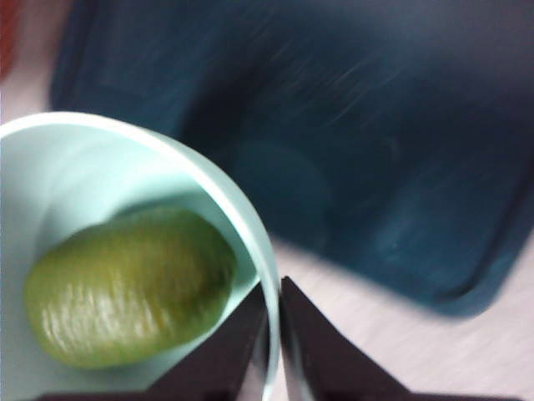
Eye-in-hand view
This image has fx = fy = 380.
Question: In this image, is the avocado narrower than 6.2 centimeters? Write 1 for yes and 0 for no.
Answer: 1

